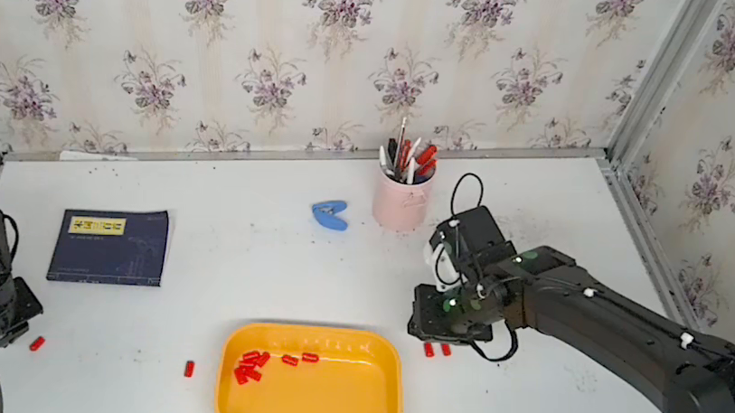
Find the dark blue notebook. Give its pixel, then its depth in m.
(90, 243), 1.078 m
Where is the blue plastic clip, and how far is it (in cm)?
(326, 211), 112.8 cm
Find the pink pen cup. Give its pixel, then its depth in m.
(398, 207), 1.077 m
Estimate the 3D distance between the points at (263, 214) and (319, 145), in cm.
21.1
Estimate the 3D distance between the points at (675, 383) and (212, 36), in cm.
84.2
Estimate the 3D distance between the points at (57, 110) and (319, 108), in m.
0.473
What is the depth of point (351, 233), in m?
1.121
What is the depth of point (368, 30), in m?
1.085
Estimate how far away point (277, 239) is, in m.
1.113
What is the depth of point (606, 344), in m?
0.561
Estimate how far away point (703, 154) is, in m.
1.062
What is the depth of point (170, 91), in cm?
116.9
